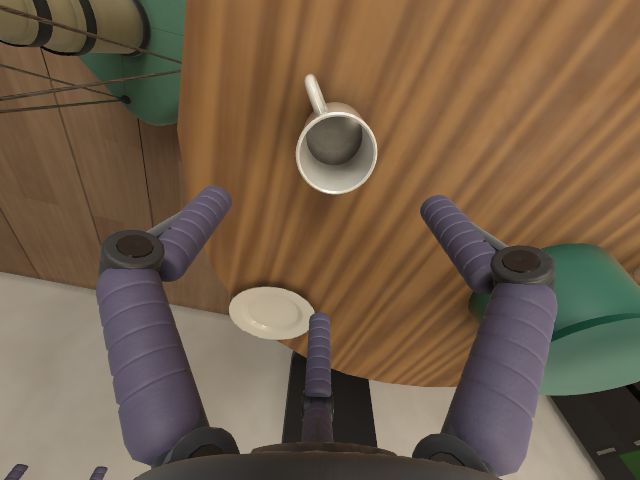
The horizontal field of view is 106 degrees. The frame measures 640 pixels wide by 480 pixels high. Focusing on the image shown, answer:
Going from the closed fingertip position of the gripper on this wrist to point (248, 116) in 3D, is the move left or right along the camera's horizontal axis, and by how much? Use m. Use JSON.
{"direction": "left", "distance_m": 0.099}

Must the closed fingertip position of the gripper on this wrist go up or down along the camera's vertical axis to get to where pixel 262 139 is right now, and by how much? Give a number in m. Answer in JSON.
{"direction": "up", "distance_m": 0.149}

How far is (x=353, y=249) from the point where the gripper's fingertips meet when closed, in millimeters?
338

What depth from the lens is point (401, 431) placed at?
63.10 inches

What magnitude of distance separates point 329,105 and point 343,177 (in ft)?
0.282

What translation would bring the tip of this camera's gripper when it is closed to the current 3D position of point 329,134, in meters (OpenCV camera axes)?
(0.011, -0.151, 0.203)

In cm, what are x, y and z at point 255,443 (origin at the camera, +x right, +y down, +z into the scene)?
(-35.7, 112.7, 133.8)

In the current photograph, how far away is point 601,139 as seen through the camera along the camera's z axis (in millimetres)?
336

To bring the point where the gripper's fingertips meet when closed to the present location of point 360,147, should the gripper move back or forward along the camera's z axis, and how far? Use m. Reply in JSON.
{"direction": "forward", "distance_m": 0.209}

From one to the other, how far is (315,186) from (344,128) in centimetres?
10.3

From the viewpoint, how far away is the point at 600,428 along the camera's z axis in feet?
5.801

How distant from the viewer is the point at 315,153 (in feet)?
1.145

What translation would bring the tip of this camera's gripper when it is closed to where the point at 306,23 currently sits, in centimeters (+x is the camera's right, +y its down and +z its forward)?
(-1.7, -24.7, 14.0)

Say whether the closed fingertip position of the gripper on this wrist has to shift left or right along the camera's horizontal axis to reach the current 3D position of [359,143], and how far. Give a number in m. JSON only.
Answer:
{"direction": "right", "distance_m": 0.054}

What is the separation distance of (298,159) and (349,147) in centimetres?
10.7

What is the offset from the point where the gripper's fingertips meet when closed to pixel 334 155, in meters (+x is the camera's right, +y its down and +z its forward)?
(0.019, -0.128, 0.220)

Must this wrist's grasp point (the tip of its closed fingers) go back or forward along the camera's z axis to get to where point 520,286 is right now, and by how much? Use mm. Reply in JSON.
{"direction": "back", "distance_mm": 67}

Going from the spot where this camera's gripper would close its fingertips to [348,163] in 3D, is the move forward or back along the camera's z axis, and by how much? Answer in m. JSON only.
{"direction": "forward", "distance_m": 0.217}

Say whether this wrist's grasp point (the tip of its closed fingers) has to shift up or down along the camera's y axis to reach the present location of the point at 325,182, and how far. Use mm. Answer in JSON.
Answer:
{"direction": "up", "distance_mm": 79}

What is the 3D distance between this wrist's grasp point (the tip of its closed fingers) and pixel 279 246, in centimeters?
34.0
